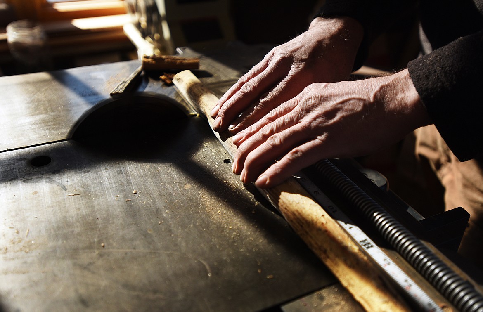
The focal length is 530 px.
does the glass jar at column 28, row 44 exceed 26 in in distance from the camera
Yep

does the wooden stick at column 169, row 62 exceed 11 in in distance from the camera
Yep

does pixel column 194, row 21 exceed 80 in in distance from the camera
Nope

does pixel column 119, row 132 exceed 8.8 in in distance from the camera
Yep

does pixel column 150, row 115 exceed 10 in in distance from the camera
Yep

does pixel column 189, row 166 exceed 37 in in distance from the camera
Nope

